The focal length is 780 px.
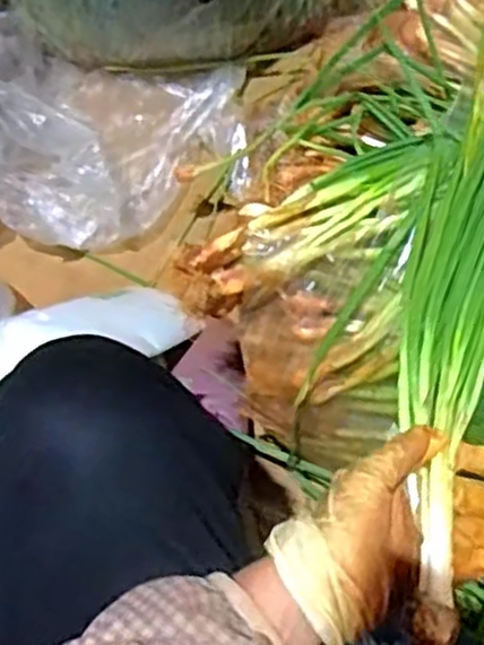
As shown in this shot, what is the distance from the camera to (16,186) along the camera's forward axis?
851 mm

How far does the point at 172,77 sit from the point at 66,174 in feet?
0.588

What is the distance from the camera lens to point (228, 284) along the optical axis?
0.555 metres

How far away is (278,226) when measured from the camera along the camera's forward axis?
1.872 ft

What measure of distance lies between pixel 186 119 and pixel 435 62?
35.8 cm

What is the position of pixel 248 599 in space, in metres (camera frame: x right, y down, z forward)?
(0.005, 0.131, 0.397)

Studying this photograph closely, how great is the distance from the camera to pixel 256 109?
2.920 ft

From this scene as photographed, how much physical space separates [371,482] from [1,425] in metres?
0.197

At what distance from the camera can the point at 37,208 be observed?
2.822 feet

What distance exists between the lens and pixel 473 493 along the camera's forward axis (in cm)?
45.2

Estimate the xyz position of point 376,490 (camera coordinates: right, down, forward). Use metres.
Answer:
(0.070, 0.086, 0.415)

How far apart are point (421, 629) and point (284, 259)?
259 millimetres

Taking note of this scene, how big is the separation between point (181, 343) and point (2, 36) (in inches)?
14.81

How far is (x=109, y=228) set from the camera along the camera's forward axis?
0.878 m

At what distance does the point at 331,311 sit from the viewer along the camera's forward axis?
1.896 ft

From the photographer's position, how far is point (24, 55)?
85.1 centimetres

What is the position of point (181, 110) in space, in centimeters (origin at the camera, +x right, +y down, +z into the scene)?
(-6.7, -24.0, 86.7)
